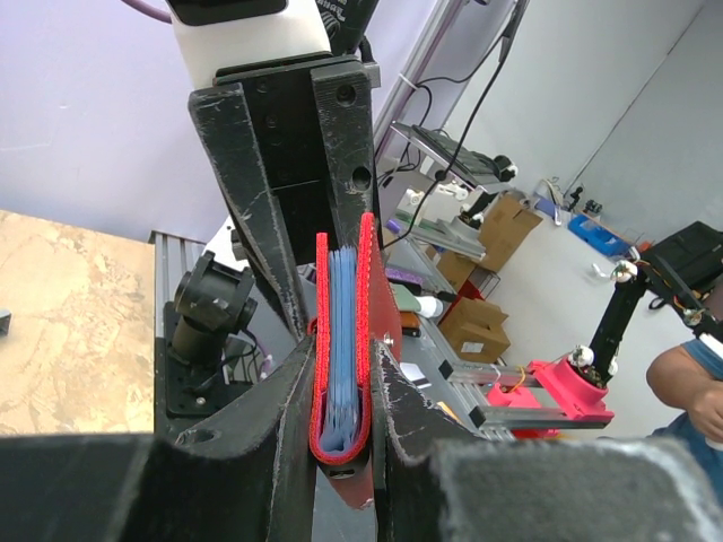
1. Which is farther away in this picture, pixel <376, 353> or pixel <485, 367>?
Pixel <485, 367>.
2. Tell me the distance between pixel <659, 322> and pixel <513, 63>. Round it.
1.6 meters.
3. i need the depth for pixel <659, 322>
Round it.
2.2 meters.
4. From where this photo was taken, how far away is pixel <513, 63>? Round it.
2.4 meters.
